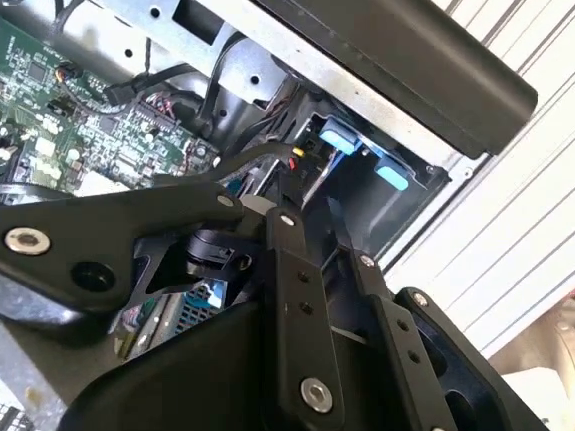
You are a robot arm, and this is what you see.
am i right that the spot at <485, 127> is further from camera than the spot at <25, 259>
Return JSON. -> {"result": true}
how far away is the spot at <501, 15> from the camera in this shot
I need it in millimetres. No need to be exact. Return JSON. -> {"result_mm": 297}
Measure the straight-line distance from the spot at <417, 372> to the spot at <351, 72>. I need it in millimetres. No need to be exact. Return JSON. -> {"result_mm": 119}
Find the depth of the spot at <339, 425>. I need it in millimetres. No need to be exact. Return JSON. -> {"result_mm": 61}
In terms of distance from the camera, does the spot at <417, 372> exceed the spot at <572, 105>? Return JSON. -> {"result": false}
